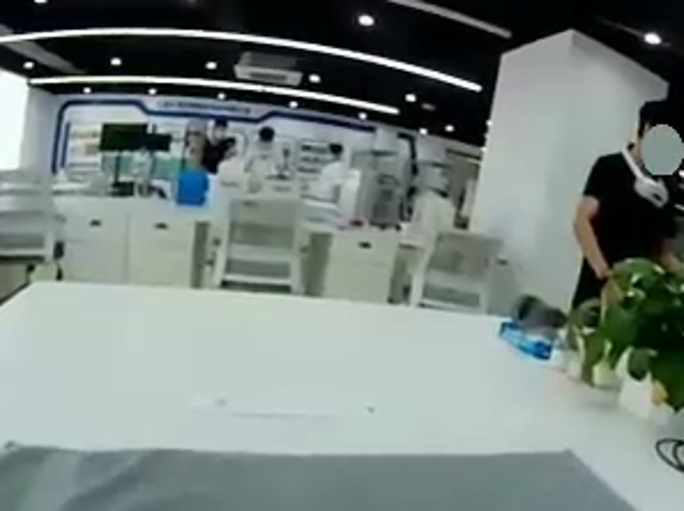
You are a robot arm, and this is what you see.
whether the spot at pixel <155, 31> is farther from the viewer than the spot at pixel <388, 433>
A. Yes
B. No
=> A
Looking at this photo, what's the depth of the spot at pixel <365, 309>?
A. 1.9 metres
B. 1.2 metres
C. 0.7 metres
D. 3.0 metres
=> B
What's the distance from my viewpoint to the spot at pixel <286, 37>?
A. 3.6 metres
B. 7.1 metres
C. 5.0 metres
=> C
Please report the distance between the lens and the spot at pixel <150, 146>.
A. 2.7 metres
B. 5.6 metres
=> B
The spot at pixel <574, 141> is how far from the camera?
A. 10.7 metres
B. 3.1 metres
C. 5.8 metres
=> B
